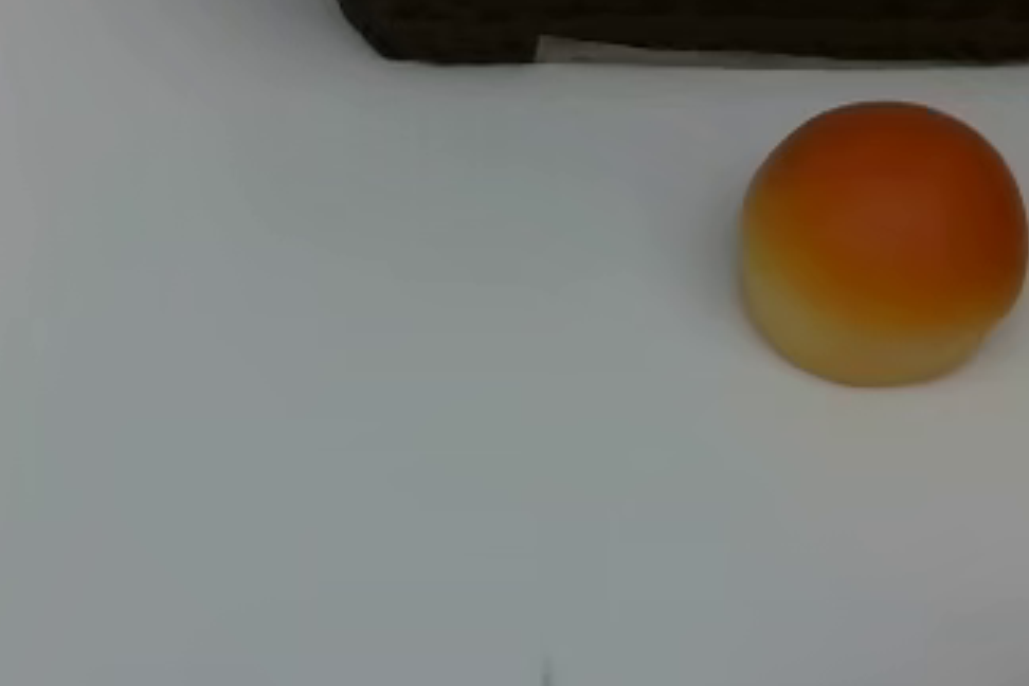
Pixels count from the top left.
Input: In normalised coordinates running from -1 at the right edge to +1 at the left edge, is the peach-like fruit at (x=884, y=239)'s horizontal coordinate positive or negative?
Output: negative
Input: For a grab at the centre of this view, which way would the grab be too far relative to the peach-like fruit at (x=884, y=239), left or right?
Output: left
